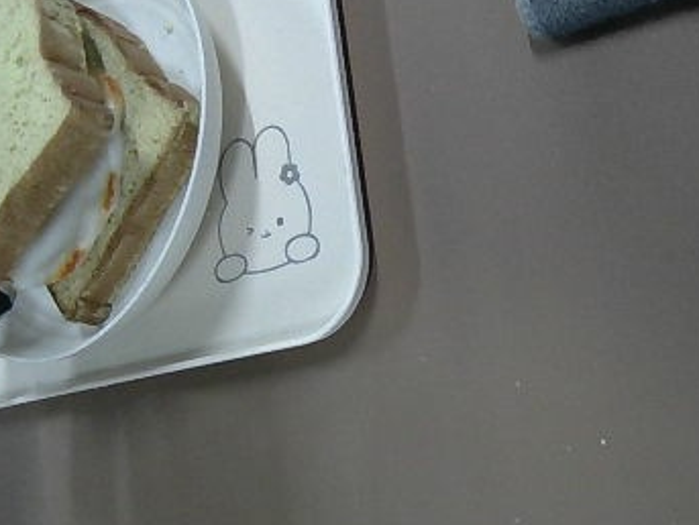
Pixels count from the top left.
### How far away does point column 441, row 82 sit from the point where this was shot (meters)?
about 0.369 meters

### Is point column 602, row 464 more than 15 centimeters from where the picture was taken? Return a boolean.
true

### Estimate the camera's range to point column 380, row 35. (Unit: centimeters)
about 38.8 centimeters

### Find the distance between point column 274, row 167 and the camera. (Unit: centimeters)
about 41.6 centimeters

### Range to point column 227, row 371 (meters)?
about 0.427 meters

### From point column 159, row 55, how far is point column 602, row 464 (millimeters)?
about 276 millimeters

